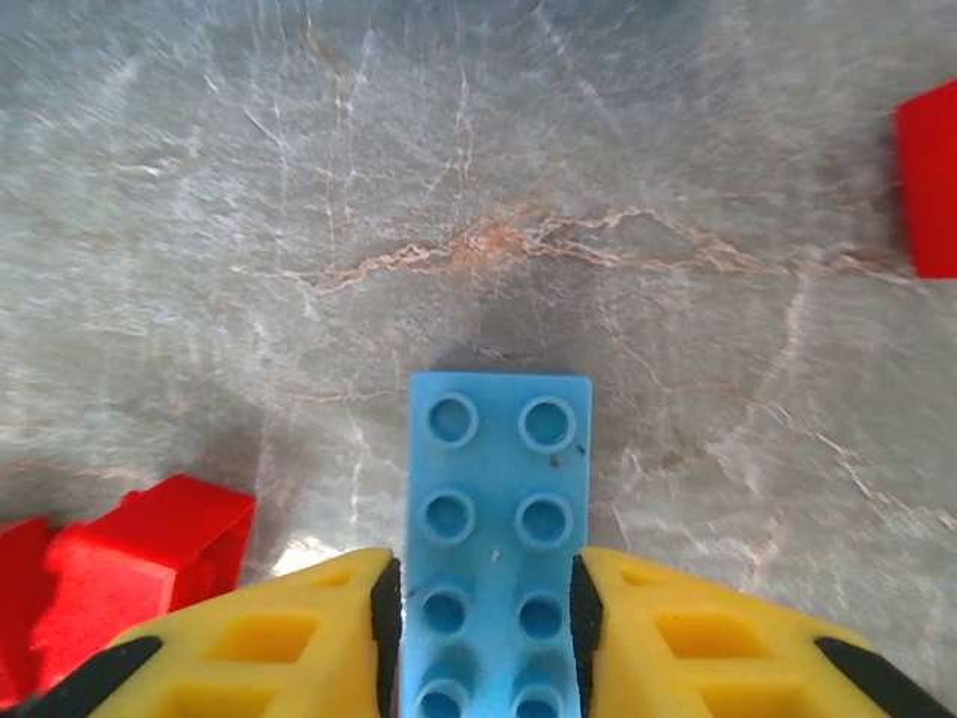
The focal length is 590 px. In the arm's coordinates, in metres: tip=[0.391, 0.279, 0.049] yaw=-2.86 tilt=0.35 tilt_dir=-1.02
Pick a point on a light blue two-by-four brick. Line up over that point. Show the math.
Light blue two-by-four brick: pixel (497, 507)
Going straight down, the gripper lands at: (493, 537)
Gap right in the image ≈ 0.000 m
Gap up in the image ≈ 0.005 m
Image right, in the arm's axes = (cos(yaw), sin(yaw)) = (cos(-2.86), sin(-2.86)) = (-0.961, -0.278)
Image up, in the arm's axes = (-sin(yaw), cos(yaw)) = (0.278, -0.961)
Move = gap right · image right + gap up · image up = 0.000 · (-0.961, -0.278) + 0.005 · (0.278, -0.961) = (0.001, -0.005) m
Target = tip + move = (0.391, 0.279) + (0.001, -0.005) = (0.392, 0.274) m
Length of the move = √(0.001² + (-0.005)²) = 0.005 m
Lined up to begin with (within 0.02 m)? 0.005 < 0.02, so yes
